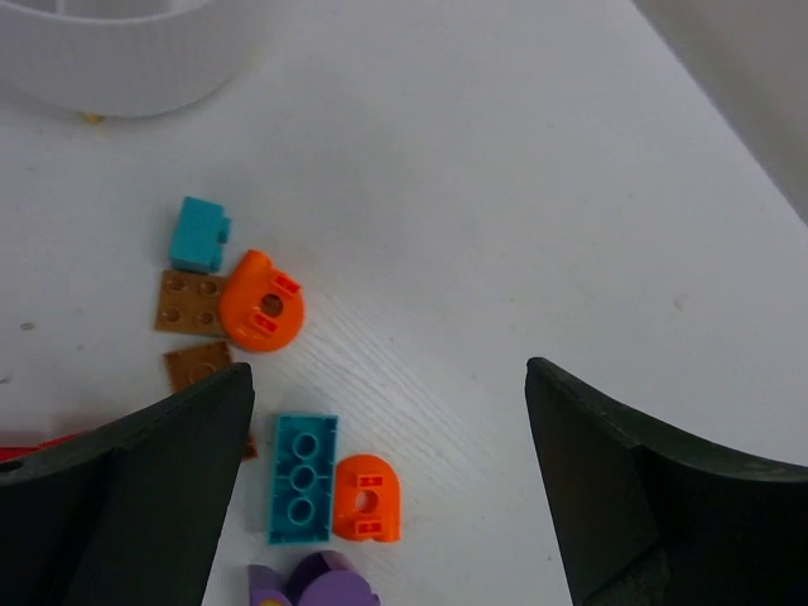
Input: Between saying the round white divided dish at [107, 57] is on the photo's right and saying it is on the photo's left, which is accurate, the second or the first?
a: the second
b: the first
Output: a
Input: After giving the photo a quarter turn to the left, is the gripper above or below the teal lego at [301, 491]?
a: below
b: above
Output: b
